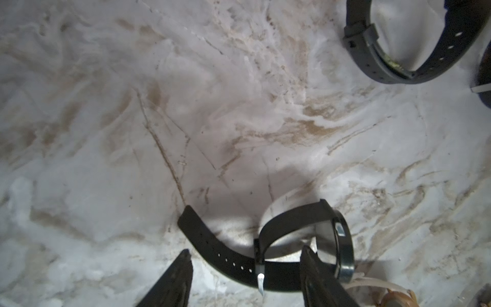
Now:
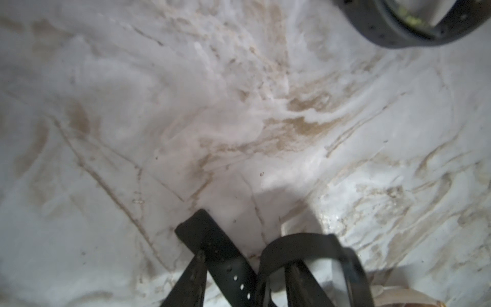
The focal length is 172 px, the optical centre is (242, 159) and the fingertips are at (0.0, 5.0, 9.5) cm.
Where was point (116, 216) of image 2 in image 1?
[163, 172]
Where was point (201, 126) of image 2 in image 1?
[239, 114]
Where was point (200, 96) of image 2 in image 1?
[241, 93]
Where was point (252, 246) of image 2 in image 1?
[262, 218]
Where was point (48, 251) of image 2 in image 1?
[105, 190]
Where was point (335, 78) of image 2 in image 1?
[339, 97]
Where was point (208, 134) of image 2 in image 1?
[243, 121]
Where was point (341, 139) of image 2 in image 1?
[340, 142]
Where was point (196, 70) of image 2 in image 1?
[242, 75]
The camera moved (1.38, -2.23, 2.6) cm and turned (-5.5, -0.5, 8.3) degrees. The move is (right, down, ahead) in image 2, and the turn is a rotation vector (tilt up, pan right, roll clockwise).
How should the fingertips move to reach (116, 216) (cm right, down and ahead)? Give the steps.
Same point in image 1: (163, 172)
Lens distortion: small
Without the rotation = (163, 172) rotated by (5.5, 0.5, -8.3) degrees = (167, 167)
Shift in x = 167 - 116 = 51 px
Pixels from centre = 167 - 242 = -75 px
Depth = (focal length * move right - pixels from centre * move ahead) / shift = (172 * 1.38 - (-75) * 2.6) / 51 = (237.36 - (-195)) / 51 = 432.36 / 51 = 8.5 cm
Right of the camera ~ -6.2 cm
Down from the camera ~ 2.6 cm
From the fingertips = (right, down, depth) - fingertips = (-6.2, 2.6, 8.5) - (0.0, 5.0, 9.5) = (-6.2, -2.4, -1.0) cm
Would the fingertips close on that exact spot? no
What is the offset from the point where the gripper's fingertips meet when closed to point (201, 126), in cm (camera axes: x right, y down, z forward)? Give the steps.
Same point in image 1: (239, 114)
Lens distortion: small
Without the rotation = (239, 114) rotated by (5.5, 0.5, -8.3) degrees = (233, 97)
Shift in x = 233 - 201 = 32 px
Pixels from centre = 233 - 242 = -9 px
Depth = (focal length * move right - pixels from centre * move ahead) / shift = (172 * 1.38 - (-9) * 2.6) / 32 = (237.36 - (-23.4)) / 32 = 260.76 / 32 = 8.1 cm
Right of the camera = (x - centre x) * depth / focal length = (201 - 242) * 8.1 / 172 = -1.9 cm
Down from the camera = (y - centre y) * depth / focal length = (126 - 159) * 8.1 / 172 = -1.6 cm
From the fingertips = (right, down, depth) - fingertips = (-1.9, -1.6, 8.1) - (0.0, 5.0, 9.5) = (-1.9, -6.6, -1.4) cm
Would the fingertips close on that exact spot? no
